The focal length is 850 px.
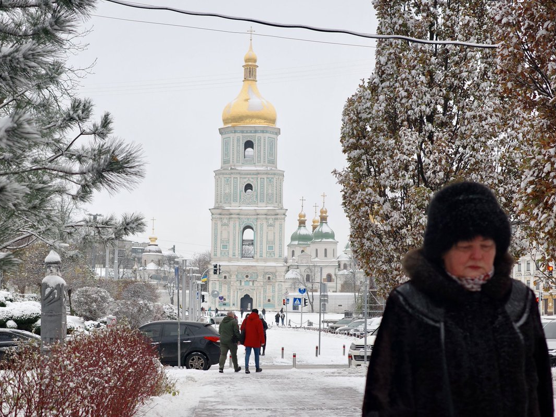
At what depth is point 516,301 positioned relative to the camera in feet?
12.1

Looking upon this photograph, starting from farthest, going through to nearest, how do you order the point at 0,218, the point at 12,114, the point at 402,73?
the point at 402,73 > the point at 0,218 > the point at 12,114

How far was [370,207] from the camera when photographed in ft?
57.9

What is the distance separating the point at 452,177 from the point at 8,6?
37.1ft

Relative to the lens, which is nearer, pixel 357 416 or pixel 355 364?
pixel 357 416

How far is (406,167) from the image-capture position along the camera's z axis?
1691cm

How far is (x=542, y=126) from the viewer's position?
416 inches

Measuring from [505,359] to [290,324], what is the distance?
7587 centimetres

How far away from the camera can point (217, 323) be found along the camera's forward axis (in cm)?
5862

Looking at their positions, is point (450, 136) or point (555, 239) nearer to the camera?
point (555, 239)

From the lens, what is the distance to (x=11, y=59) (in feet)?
20.9

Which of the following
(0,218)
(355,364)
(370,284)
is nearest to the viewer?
(0,218)

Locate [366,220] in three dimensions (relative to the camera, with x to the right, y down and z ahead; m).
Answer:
(1.89, 0.27, 18.09)

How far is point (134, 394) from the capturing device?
32.1 feet

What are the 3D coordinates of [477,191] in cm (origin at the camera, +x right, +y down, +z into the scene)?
(87, -7, 371)

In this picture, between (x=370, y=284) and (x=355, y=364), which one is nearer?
(x=355, y=364)

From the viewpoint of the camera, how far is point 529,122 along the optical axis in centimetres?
1092

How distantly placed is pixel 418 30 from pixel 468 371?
14.6m

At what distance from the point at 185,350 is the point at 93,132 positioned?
1431 centimetres

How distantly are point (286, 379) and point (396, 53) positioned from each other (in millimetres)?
6985

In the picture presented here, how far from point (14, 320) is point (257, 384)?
12.0 meters

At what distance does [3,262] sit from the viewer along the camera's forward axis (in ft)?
18.6

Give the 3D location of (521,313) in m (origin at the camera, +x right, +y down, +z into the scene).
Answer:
(1.04, 0.45, 3.65)
